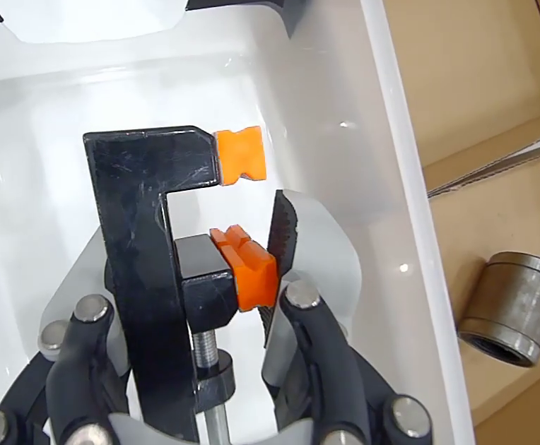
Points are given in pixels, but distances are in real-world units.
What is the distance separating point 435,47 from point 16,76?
0.994 ft

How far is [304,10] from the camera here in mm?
165

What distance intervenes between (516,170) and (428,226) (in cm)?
23.4

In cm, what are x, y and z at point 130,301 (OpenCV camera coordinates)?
(-3.7, 2.1, 8.7)

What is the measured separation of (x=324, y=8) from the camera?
0.153 metres

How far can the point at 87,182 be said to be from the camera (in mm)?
181

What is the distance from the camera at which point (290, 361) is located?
8.3 cm

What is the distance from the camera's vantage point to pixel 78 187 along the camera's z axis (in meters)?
0.179

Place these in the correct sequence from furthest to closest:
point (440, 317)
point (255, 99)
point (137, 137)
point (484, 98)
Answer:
point (484, 98), point (255, 99), point (440, 317), point (137, 137)

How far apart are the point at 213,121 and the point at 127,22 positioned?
0.077 m

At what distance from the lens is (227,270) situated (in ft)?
0.319

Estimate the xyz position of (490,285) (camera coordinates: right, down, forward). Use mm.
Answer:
(162, 47, 270)

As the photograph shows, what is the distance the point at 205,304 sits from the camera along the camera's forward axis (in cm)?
9.6

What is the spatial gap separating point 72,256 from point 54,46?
0.393ft

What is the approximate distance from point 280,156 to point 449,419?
159mm

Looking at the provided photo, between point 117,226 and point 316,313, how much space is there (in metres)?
0.054

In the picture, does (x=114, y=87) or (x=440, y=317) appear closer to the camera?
(x=440, y=317)

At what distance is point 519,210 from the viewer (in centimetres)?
32.0

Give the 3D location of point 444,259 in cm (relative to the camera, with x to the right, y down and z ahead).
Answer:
(13.4, 2.9, 28.3)

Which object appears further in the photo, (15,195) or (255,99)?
(255,99)

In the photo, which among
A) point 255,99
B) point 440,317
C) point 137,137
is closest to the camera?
point 137,137

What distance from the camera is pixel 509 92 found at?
0.320m
